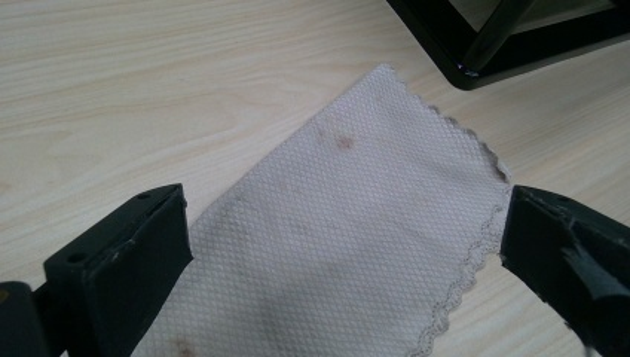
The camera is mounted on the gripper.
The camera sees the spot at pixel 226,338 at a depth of 139 millimetres.
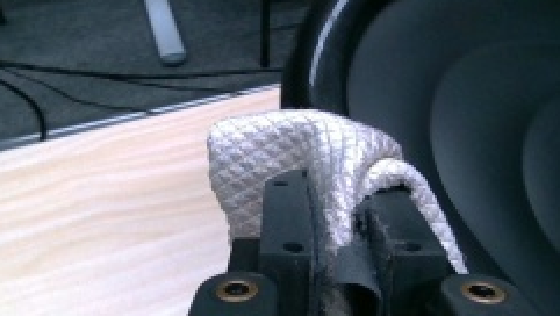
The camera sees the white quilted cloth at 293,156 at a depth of 113 millimetres.
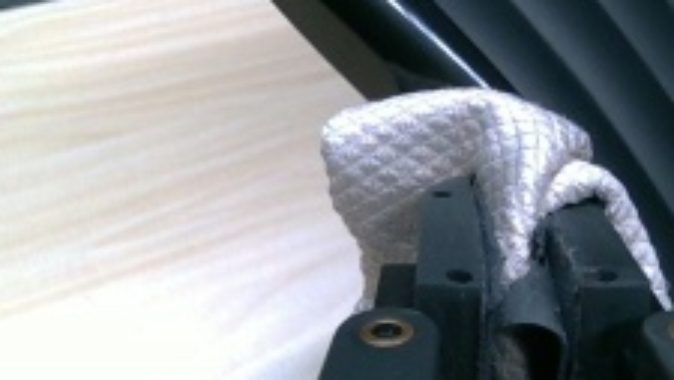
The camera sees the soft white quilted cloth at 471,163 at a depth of 110 millimetres.
